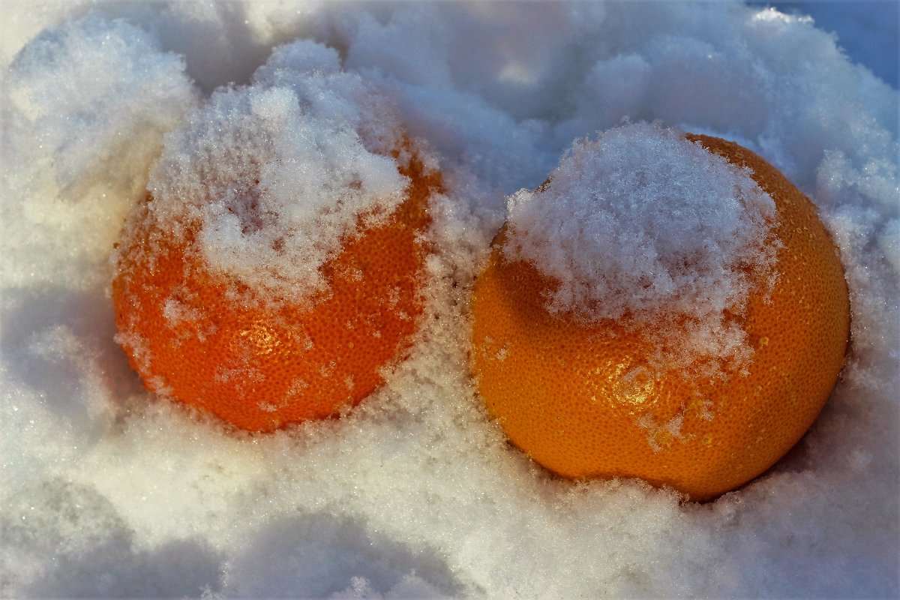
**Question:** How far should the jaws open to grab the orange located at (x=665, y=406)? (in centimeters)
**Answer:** About 7.8 cm.

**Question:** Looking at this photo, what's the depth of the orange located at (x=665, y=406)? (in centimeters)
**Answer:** About 19.5 cm.

